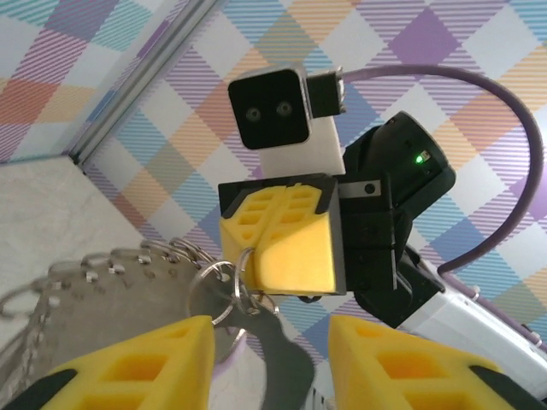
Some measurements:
farther from camera: the spot at (x=299, y=212) than the spot at (x=290, y=57)? True or false?
False
How far is the spot at (x=299, y=212) located from the spot at (x=367, y=151)?
13.6 cm
Work out how far the spot at (x=247, y=57) is from the spot at (x=319, y=116).
52.8 cm
